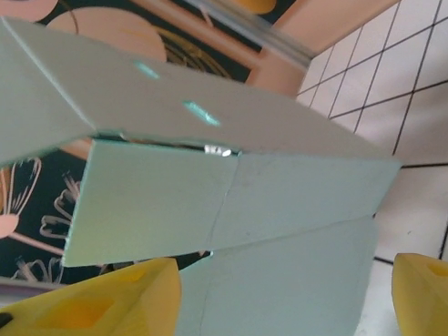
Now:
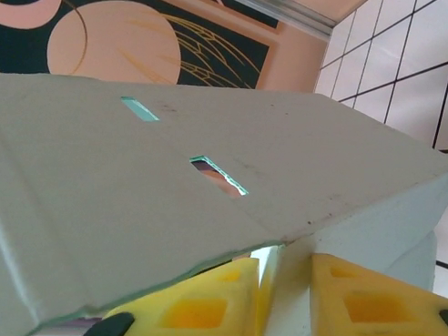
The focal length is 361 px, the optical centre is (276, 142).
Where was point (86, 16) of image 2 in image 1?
[80, 19]
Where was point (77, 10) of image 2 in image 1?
[72, 12]
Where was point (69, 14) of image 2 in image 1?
[63, 14]
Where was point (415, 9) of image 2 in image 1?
[385, 48]
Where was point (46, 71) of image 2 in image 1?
hidden
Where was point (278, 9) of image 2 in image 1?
[263, 36]
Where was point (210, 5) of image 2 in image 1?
[200, 25]
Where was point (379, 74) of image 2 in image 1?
[349, 101]
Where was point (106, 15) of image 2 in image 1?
[99, 21]
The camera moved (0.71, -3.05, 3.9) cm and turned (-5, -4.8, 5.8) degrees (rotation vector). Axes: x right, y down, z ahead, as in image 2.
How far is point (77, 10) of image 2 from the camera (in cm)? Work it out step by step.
Match in image 1: (72, 12)
Lens distortion: small
Without the rotation = (72, 12) rotated by (5, 4.8, -5.8) degrees = (91, 2)
Shift in x = 91 − 77 = 14 px
Pixels from centre = 91 − 276 = -185 px
Depth = (focal length × move right − pixels from centre × move ahead) / shift = (361 × 0.71 − (-185) × 3.9) / 14 = (256.31 − (-721.5)) / 14 = 977.81 / 14 = 69.8 cm
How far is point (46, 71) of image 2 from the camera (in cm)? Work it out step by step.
Match in image 1: hidden, so can't triangulate
Estimated depth ≈ 68.8 cm
